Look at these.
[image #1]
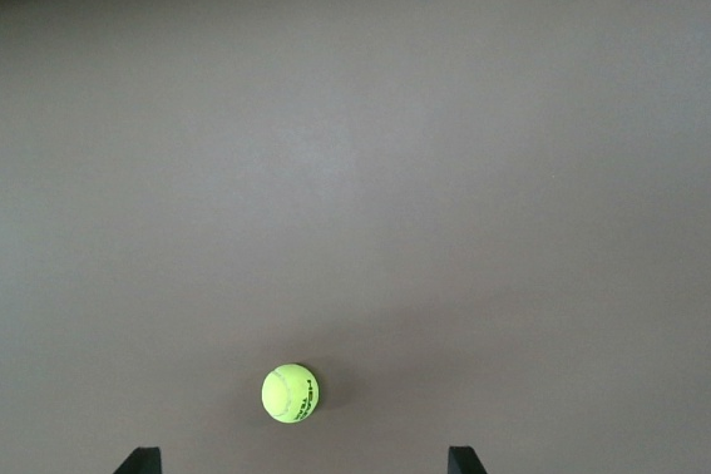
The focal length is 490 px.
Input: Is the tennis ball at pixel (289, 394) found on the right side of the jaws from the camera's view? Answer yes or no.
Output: no
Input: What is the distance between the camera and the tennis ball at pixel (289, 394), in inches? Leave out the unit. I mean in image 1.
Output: 21.4
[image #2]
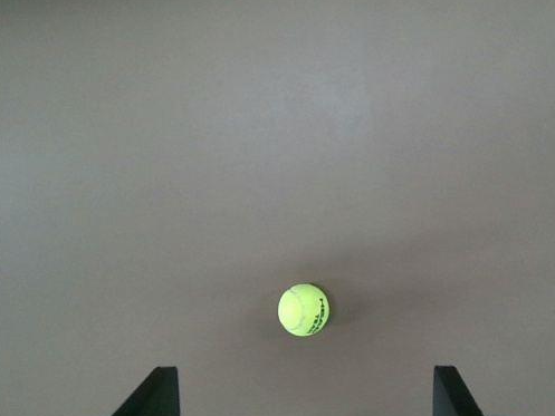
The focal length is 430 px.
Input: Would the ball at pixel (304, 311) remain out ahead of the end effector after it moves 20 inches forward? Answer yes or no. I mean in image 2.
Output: no
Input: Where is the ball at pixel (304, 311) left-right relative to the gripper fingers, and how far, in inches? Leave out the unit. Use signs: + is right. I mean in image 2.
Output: -1.1
